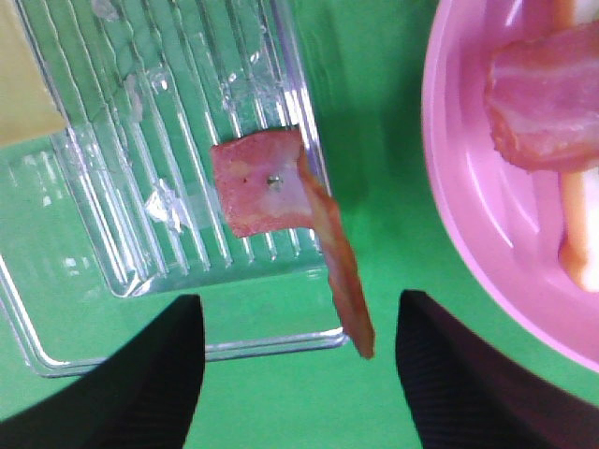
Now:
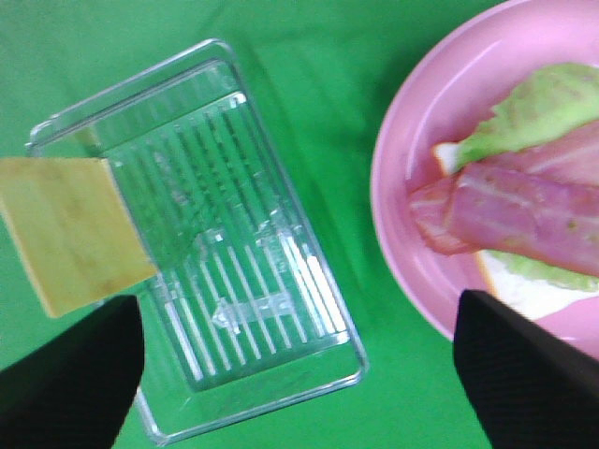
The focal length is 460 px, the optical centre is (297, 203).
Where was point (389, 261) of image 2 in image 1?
[429, 163]
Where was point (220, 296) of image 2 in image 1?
[158, 175]
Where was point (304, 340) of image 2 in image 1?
[274, 255]
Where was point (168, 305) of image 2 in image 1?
[82, 177]
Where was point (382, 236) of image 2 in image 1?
[426, 118]
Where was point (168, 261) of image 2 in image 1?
[84, 112]
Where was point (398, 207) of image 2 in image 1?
[461, 73]
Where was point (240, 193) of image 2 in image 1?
[202, 12]
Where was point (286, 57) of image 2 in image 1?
out of view
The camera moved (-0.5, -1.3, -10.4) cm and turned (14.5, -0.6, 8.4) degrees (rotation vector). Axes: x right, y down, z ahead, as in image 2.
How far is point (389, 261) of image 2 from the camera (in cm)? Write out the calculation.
Same point in image 1: (429, 163)
Lens distortion: small
Without the rotation = (429, 163) rotated by (-14.5, 0.6, -8.4) degrees = (436, 260)
Parallax in x = 436 - 389 = 47 px
Pixels from centre = 436 - 297 = 139 px
Depth = (focal length * move right - pixels from centre * move ahead) / parallax = (460 * (-0.5) - 139 * (-10.4)) / 47 = (-230 - (-1445.6)) / 47 = 1215.6 / 47 = 25.9 cm
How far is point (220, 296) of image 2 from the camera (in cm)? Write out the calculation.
Same point in image 1: (158, 175)
Lens distortion: small
Without the rotation = (158, 175) rotated by (-14.5, 0.6, -8.4) degrees = (166, 313)
Parallax in x = 166 - 220 = -54 px
Pixels from centre = 166 - 297 = -131 px
Depth = (focal length * move right - pixels from centre * move ahead) / parallax = (460 * (-0.5) - (-131) * (-10.4)) / (-54) = (-230 - 1362.4) / (-54) = -1592.4 / (-54) = 29.5 cm
